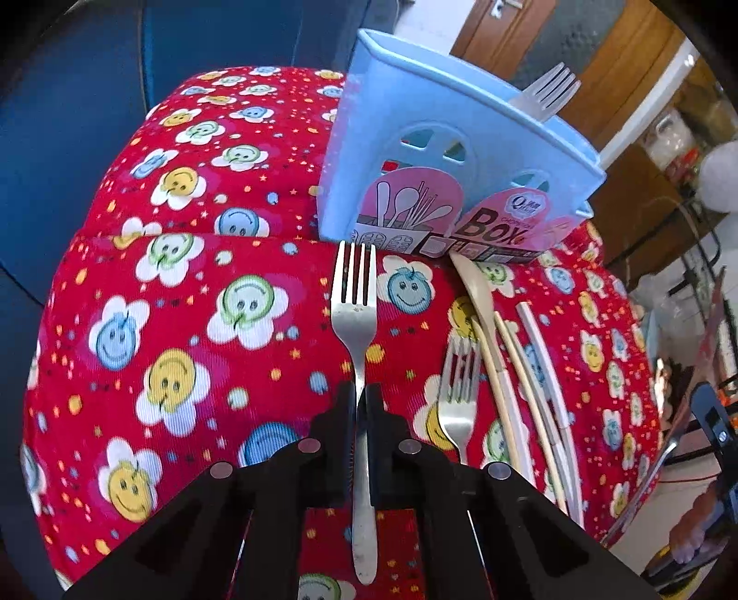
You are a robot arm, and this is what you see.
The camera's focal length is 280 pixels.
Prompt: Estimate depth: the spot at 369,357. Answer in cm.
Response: 13.4 cm

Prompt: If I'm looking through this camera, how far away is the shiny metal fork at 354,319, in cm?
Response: 13.8 cm

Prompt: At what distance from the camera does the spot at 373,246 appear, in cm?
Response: 15.6 cm

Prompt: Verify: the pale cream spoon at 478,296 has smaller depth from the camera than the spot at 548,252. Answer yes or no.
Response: Yes

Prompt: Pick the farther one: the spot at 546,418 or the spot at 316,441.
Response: The spot at 546,418

